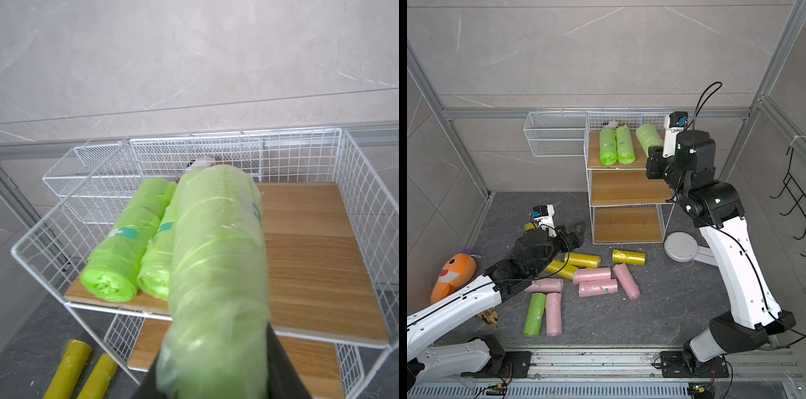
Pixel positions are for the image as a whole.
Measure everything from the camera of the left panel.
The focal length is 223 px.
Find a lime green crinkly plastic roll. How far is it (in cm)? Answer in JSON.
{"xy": [115, 266], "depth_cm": 19.0}
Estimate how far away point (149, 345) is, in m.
0.340
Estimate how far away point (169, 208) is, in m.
0.245
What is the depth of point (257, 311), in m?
0.083
